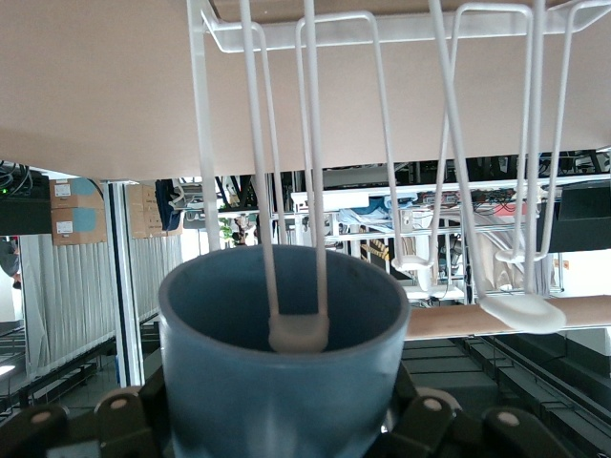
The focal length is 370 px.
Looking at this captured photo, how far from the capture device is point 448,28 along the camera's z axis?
0.751 ft

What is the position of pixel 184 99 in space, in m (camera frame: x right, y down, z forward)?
(-0.116, -0.125, 0.346)

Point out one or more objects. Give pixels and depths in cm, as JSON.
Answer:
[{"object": "cup holder", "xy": [382, 24], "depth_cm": 22.7}]

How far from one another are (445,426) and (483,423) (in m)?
0.013

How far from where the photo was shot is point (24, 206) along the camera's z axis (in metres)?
0.688

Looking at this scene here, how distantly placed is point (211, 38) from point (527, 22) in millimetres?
191

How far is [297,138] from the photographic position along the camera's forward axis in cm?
53.5

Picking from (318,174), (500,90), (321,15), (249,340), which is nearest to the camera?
(318,174)

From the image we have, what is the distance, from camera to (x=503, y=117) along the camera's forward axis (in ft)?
1.587

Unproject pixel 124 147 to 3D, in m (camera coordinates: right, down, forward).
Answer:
(-0.258, -0.120, 0.517)

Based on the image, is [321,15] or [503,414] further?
[321,15]

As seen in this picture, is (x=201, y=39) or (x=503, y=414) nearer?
(x=503, y=414)

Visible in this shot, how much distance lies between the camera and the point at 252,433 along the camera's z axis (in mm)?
89

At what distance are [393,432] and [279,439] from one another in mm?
28

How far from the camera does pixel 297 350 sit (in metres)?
0.122

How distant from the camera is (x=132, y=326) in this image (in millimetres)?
820

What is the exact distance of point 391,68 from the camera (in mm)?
301

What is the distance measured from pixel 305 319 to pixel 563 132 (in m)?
0.663
